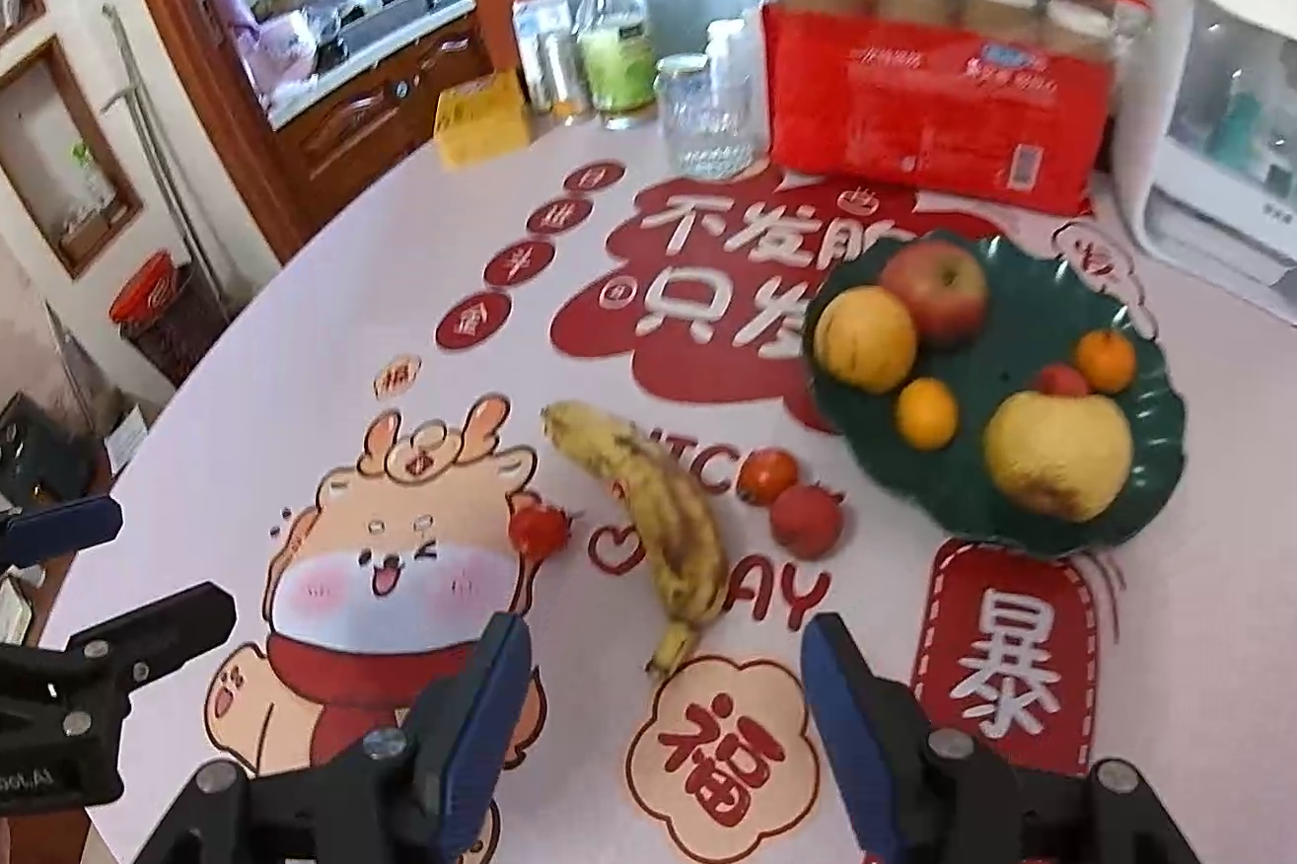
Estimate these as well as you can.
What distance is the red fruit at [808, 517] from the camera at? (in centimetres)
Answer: 25.5 centimetres
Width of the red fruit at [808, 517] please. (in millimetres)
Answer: 32 millimetres
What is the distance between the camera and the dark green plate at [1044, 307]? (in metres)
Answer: 0.330 metres
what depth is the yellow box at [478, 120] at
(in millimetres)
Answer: 541 millimetres
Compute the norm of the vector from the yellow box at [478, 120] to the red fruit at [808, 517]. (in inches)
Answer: 21.6 inches
